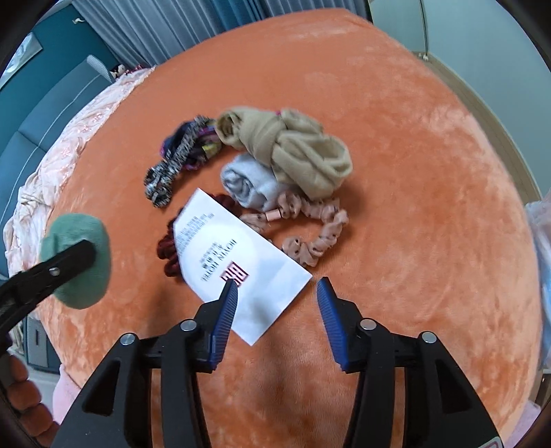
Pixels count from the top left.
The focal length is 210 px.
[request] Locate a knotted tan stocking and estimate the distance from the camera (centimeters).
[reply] (296, 152), 13.5 cm
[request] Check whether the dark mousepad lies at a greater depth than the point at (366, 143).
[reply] I can't answer that: there isn't a dark mousepad in the photo.
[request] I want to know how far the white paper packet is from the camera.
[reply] 14.7 cm
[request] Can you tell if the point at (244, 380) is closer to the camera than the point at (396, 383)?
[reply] No
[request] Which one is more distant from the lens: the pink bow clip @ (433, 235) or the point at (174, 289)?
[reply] I can't spot any pink bow clip.
